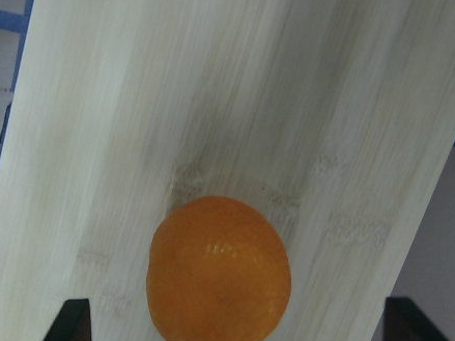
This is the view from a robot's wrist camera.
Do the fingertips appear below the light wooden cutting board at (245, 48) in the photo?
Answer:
yes
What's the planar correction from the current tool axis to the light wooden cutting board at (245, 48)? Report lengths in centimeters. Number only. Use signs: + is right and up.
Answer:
[+1.3, +9.4]
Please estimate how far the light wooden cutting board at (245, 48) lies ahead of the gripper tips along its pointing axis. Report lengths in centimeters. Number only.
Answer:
10.5
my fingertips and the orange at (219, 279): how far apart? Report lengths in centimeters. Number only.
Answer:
4.7
